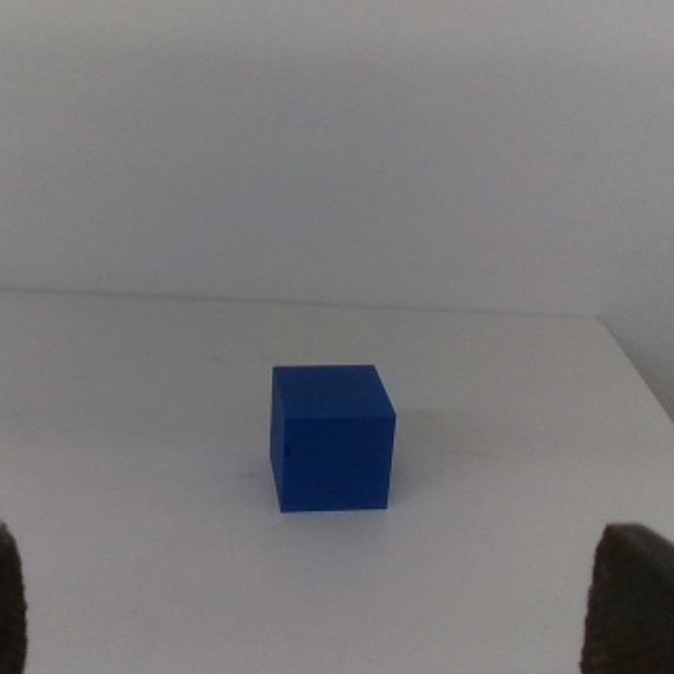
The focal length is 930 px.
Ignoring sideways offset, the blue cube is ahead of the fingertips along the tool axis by 10.8 in.
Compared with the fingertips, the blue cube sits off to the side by 1.0 in to the right.
